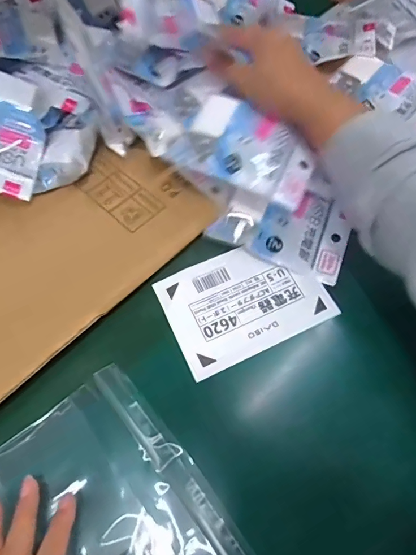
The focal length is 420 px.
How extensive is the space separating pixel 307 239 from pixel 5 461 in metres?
0.328

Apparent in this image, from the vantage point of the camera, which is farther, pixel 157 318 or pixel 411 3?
pixel 411 3

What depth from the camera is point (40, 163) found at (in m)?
0.428

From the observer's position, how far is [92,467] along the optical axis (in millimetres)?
333

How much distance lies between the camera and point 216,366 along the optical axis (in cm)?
36.9

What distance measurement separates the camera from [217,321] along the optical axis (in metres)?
0.388

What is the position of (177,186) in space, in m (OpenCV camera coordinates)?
(-0.032, -0.095, 0.437)

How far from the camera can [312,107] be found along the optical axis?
35.7cm

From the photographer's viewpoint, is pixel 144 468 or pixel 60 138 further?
pixel 60 138

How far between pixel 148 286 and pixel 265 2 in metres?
0.438

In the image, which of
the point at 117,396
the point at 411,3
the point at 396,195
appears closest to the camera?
the point at 396,195

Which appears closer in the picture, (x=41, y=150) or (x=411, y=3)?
(x=41, y=150)

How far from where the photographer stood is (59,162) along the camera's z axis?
1.396 feet

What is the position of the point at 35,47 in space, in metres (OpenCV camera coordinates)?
(-0.190, -0.253, 0.463)

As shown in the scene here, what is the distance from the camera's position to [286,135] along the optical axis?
386mm

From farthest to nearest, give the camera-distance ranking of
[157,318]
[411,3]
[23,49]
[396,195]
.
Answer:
[411,3], [23,49], [157,318], [396,195]

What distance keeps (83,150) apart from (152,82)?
0.348 feet

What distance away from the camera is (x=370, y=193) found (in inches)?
12.95

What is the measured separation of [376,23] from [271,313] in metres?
0.415

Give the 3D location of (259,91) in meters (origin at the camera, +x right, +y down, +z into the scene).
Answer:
(0.047, -0.169, 0.381)

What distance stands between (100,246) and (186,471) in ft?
0.732

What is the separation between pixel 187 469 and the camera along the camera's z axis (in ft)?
1.077

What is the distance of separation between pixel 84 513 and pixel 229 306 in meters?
0.204
